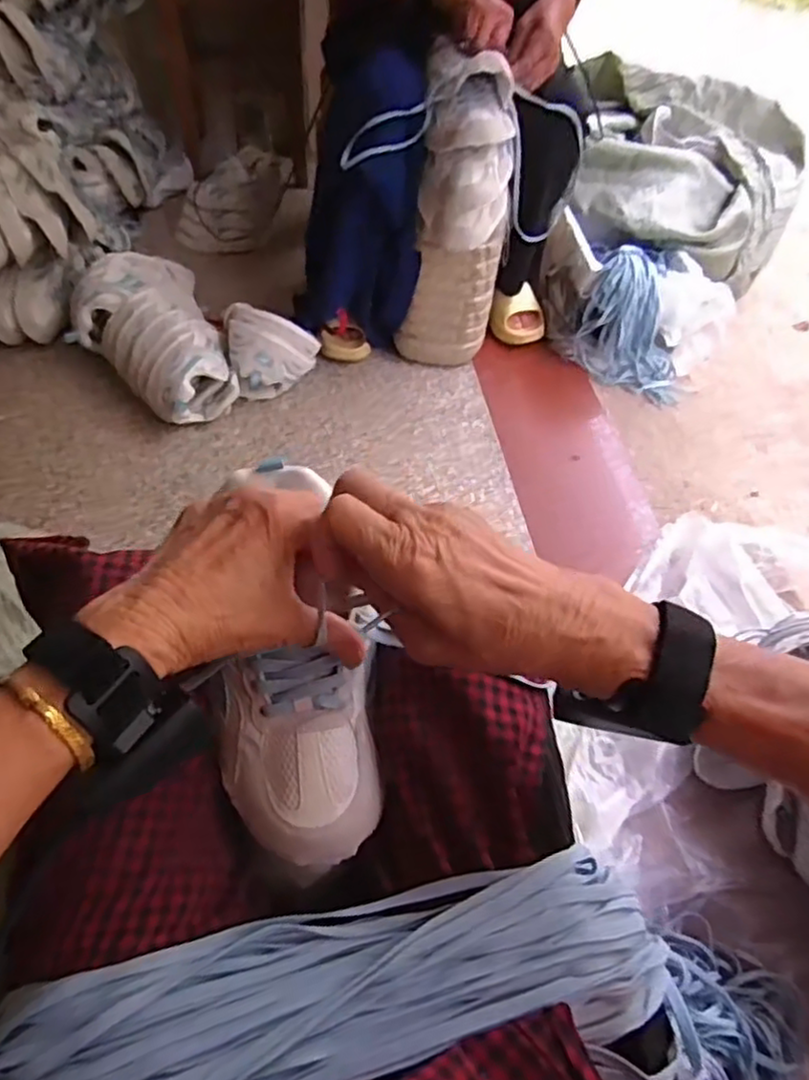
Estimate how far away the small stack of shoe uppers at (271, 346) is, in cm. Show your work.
Edges: (226, 348), (320, 348)
Physical size ≈ 17.3 cm
Size in pixels = 320 - 226 = 94 px
Focal length ≈ 670 px
Distance from the camera = focal length * physical size / size in pixels = 670 * 17.3 / 94 = 123.3 cm
